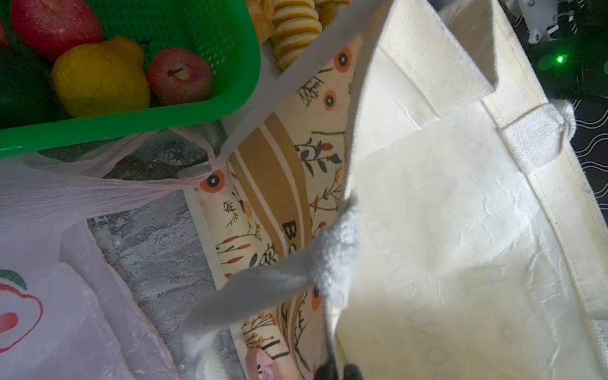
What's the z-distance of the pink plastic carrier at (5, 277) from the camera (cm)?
Approximately 29 centimeters
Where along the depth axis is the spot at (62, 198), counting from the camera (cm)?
Approximately 31 centimeters
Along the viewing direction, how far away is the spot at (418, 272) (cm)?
Approximately 26 centimeters
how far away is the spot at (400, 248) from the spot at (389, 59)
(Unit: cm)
Approximately 16 centimeters
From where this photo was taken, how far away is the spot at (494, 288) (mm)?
Approximately 242 millimeters
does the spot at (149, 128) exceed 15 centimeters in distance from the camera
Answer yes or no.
Yes
